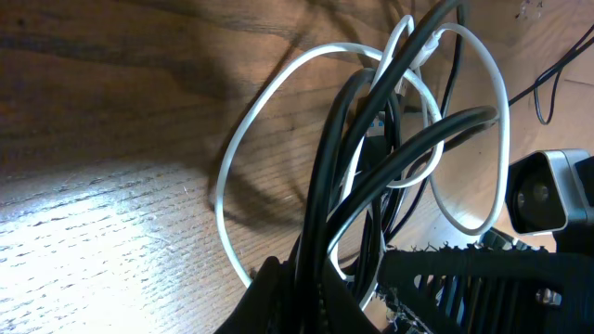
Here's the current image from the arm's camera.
how far away is the surface at (190, 250) from the camera in this shot
Measure in millimeters. Use a full sentence.

The camera sees the surface at (190, 250) at a depth of 118 mm.

Guess how far the surface at (59, 22) is from the lens. Measure in millimeters. Use a full sentence.

The distance between the camera and the surface at (59, 22) comes out to 65 mm.

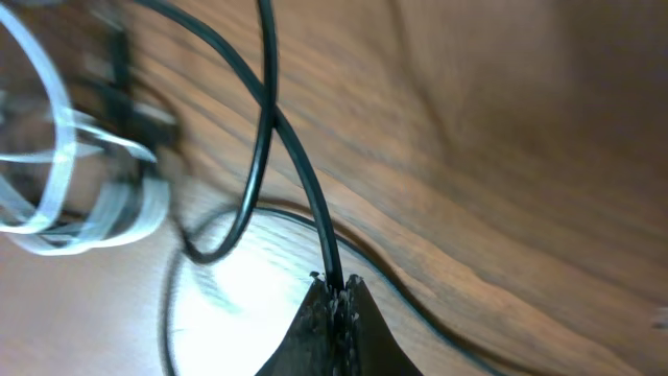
how far away is the surface at (464, 16) from the camera in this shot
Measure in millimeters. Use a full sentence.

The camera sees the surface at (464, 16) at a depth of 171 mm.

Guess how far the surface at (207, 100) is from the lens. Measure in millimeters. Use a full sentence.

The distance between the camera and the surface at (207, 100) comes out to 192 mm.

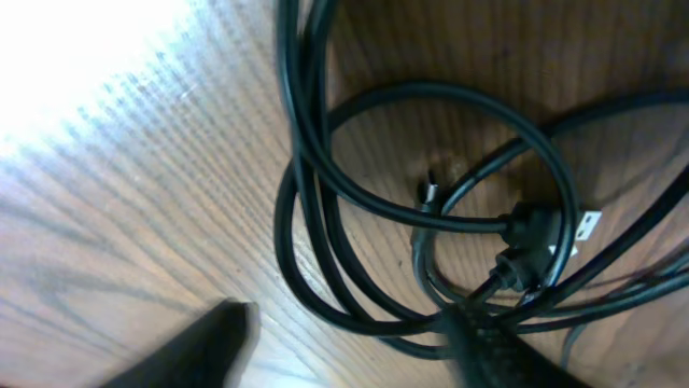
how far away is the surface at (474, 78) from the camera in this shot
Measure in millimeters. Use a full sentence.

The camera sees the surface at (474, 78) at a depth of 87 mm.

Guess how far the surface at (538, 210) is from the lens. Measure in millimeters. Use a full sentence.

The distance between the camera and the surface at (538, 210) comes out to 106 mm.

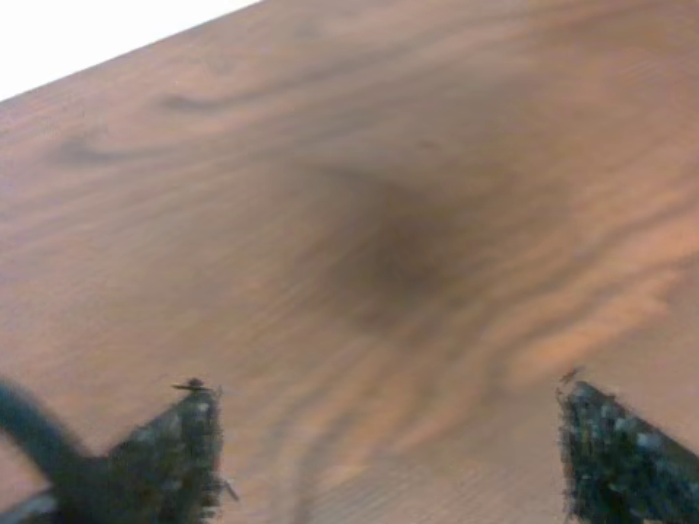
how far away is the surface at (392, 217) from the camera in this shot
Measure in millimeters. Use a full sentence.

The camera sees the surface at (392, 217) at a depth of 292 mm.

Guess how far the surface at (648, 93) is from the lens. Measure in millimeters. Use a full sentence.

The distance between the camera and the surface at (648, 93) comes out to 306 mm.

